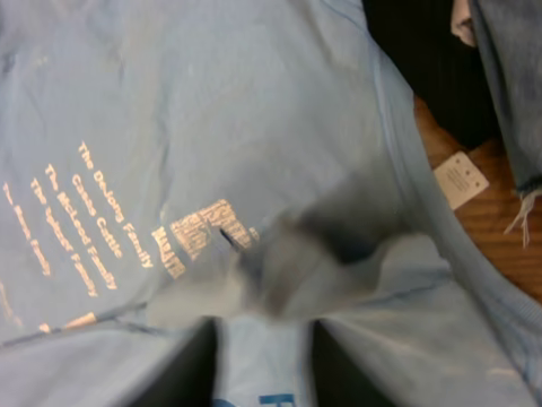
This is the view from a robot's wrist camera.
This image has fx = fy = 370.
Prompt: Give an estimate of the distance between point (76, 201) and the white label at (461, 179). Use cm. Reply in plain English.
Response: Point (76, 201) and the white label at (461, 179) are 28.2 cm apart.

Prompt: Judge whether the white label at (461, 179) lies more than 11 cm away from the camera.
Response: yes

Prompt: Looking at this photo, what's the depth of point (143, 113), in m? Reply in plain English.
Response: Looking through the camera, point (143, 113) is about 0.267 m away.

